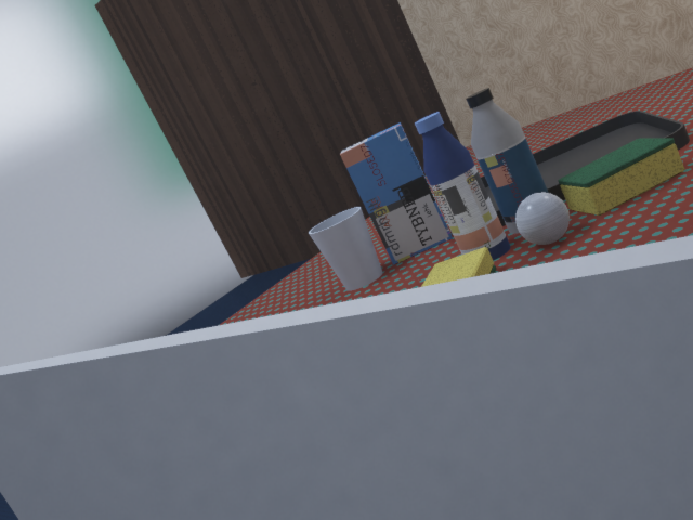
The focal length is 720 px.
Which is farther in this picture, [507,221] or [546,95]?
[546,95]

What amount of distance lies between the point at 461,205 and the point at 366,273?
0.209 meters

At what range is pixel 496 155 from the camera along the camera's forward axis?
84.4cm

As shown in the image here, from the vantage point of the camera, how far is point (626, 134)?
1071 millimetres

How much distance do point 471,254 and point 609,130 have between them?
19.48 inches

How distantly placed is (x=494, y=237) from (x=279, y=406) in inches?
17.75

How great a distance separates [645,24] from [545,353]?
126.2cm

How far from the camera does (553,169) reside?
1080 millimetres

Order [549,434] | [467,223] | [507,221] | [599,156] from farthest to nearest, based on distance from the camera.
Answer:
1. [599,156]
2. [507,221]
3. [467,223]
4. [549,434]

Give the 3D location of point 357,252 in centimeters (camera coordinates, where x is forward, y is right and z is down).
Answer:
(96.1, 1.5, -0.9)

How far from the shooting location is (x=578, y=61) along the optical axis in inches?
57.53

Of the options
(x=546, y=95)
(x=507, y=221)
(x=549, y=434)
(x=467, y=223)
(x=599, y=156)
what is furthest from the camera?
(x=546, y=95)

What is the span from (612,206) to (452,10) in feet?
3.052

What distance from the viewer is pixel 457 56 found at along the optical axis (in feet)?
5.328

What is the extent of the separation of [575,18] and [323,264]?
722mm

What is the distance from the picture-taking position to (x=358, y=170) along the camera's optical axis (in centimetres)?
97.6

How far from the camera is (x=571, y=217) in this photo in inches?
32.89

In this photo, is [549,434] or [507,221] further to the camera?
[507,221]

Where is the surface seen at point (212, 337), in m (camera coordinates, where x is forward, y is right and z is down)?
(0.447, -0.082, 0.047)

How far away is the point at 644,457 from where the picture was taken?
28.5cm

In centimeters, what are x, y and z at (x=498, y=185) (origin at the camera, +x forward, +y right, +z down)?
(86.0, 18.2, -8.9)

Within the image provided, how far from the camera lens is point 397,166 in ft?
3.186

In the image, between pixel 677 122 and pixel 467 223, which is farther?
pixel 677 122
